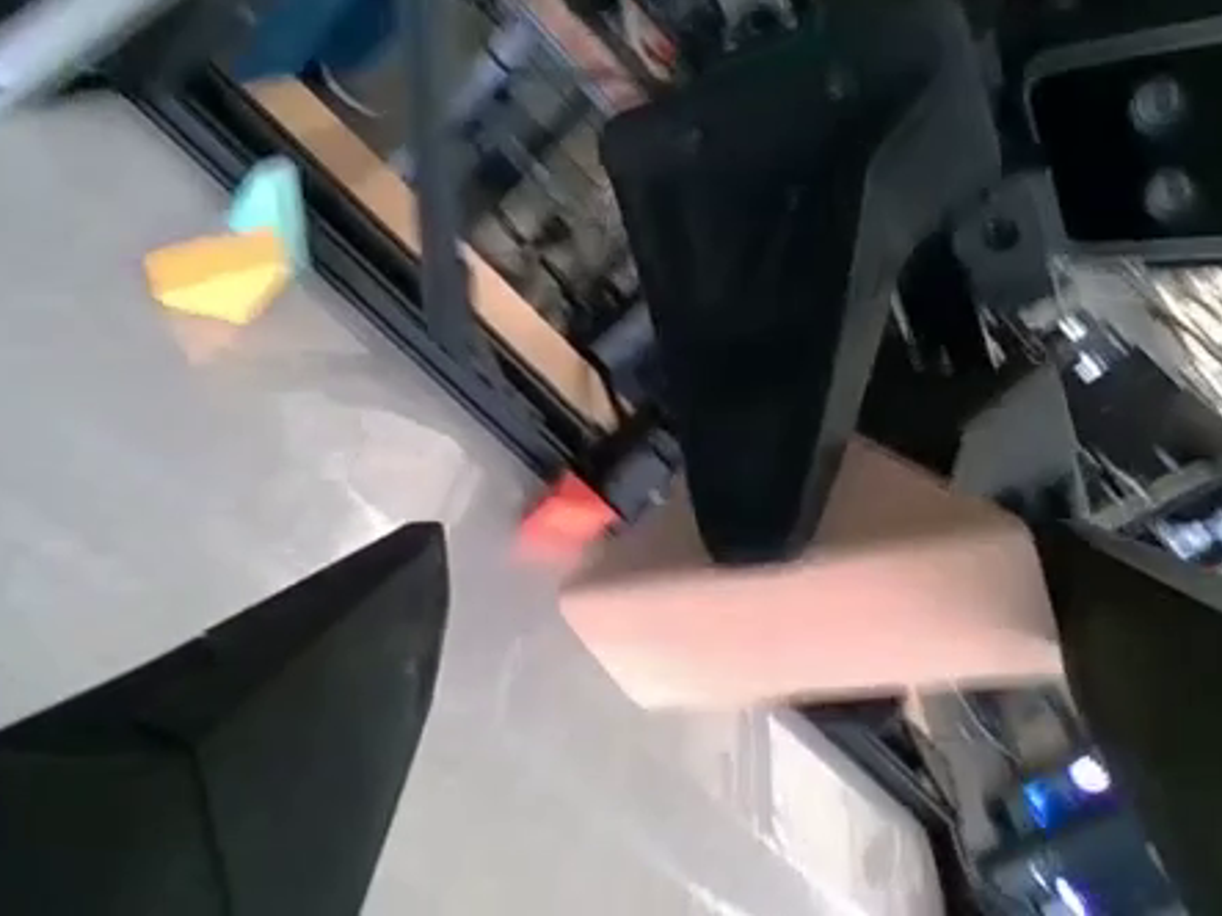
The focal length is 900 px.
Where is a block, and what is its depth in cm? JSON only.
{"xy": [216, 277], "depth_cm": 42.0}
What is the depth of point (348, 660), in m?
0.077
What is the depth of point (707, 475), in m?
0.113
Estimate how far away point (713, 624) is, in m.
0.111
